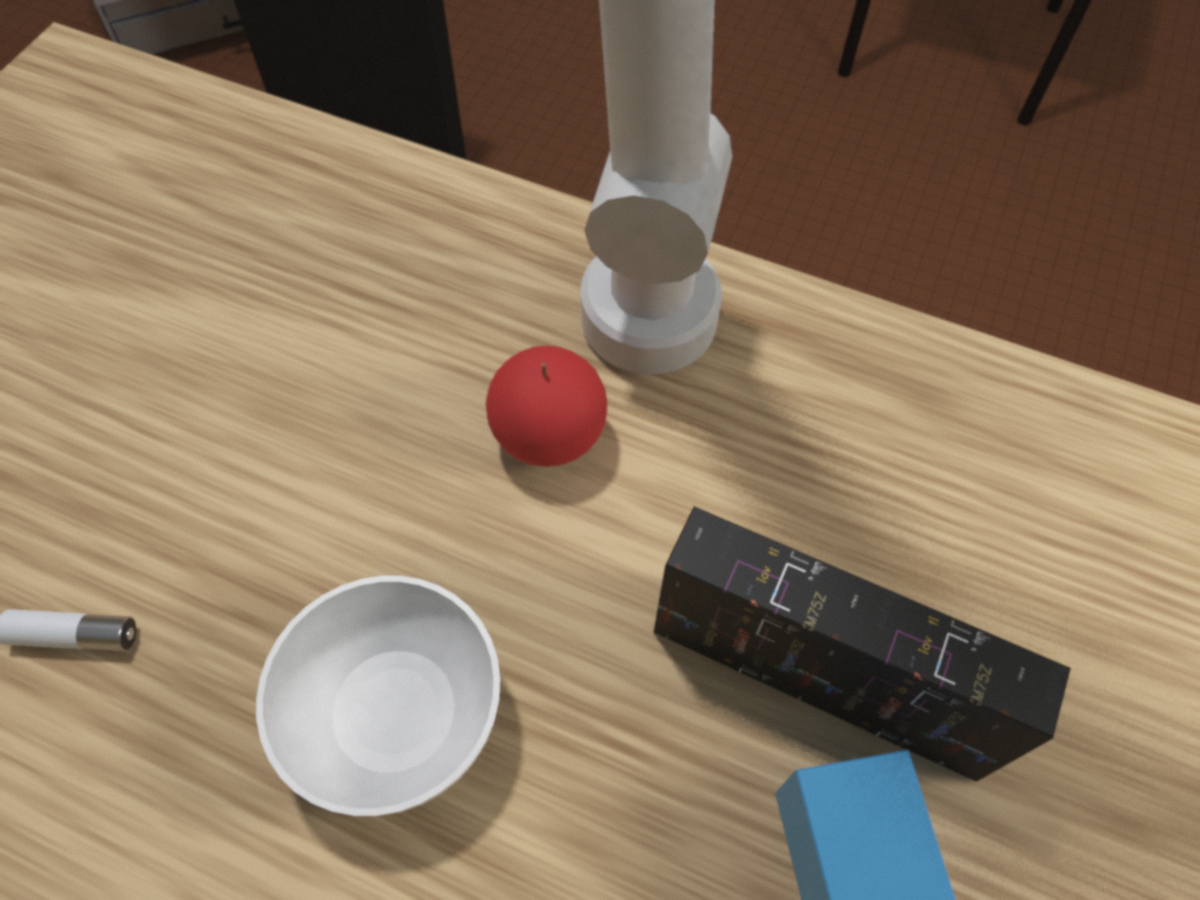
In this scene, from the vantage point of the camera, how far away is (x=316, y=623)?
19.51 inches

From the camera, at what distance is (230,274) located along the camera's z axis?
2.118ft

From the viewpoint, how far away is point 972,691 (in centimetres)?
41.9

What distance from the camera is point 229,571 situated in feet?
1.78

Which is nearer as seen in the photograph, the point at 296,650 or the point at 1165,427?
the point at 296,650

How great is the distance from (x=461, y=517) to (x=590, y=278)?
0.17 metres

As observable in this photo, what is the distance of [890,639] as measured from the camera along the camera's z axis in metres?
0.43

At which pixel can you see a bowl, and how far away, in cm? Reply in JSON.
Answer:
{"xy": [378, 696], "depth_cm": 50.7}

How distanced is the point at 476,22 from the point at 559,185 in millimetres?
517

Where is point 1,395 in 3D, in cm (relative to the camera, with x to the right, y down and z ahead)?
(-36.4, -3.3, 59.8)

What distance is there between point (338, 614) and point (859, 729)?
273mm

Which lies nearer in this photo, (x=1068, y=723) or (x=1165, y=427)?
(x=1068, y=723)

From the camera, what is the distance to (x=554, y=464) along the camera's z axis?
1.812 feet

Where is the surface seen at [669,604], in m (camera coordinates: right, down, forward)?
(0.034, 0.076, 0.484)

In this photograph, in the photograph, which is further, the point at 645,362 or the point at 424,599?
the point at 645,362

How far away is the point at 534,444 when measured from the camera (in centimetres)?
53.4

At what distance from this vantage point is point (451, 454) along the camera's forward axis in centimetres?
58.1

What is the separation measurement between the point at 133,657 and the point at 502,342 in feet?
0.91
